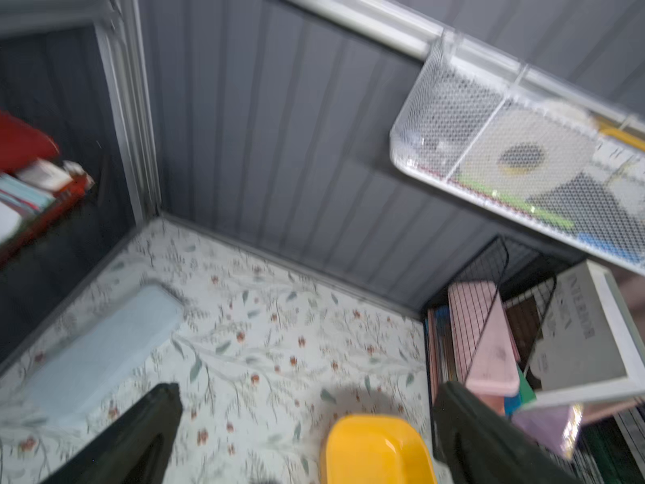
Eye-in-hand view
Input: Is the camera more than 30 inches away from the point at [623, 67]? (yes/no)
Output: No.
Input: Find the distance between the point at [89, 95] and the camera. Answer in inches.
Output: 15 inches.
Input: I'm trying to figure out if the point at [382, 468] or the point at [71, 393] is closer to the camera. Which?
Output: The nearer one is the point at [71, 393].
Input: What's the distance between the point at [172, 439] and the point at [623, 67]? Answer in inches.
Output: 21 inches
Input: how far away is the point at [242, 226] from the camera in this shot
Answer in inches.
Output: 24 inches from the camera.
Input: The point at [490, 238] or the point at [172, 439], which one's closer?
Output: Should be the point at [172, 439].
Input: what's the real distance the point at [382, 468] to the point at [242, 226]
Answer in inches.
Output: Just about 20 inches.
